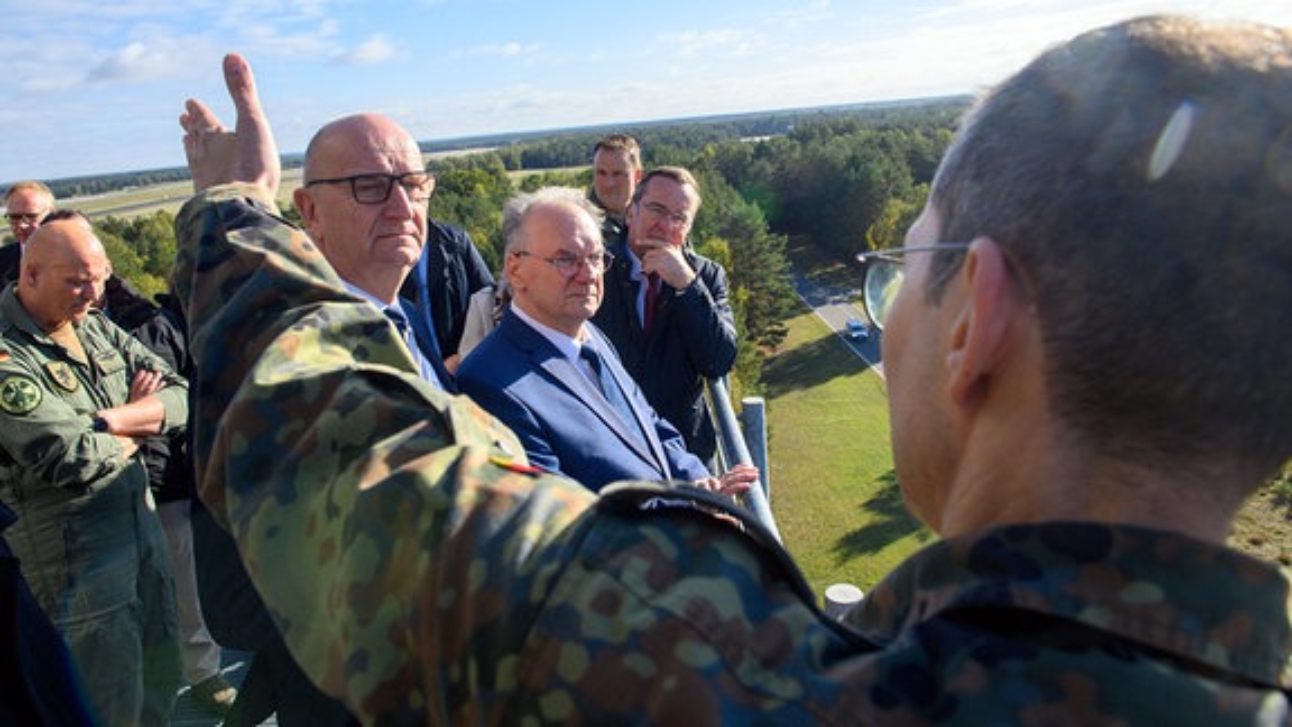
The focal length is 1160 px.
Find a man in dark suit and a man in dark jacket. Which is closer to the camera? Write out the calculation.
Man in dark suit: at (570, 360), depth ≈ 250.7 cm
Man in dark jacket: at (669, 306), depth ≈ 328.1 cm
Compare the depths: 250.7 < 328.1
Answer: man in dark suit
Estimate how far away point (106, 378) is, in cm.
319.1
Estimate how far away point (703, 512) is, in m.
1.228
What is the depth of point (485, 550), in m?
1.169
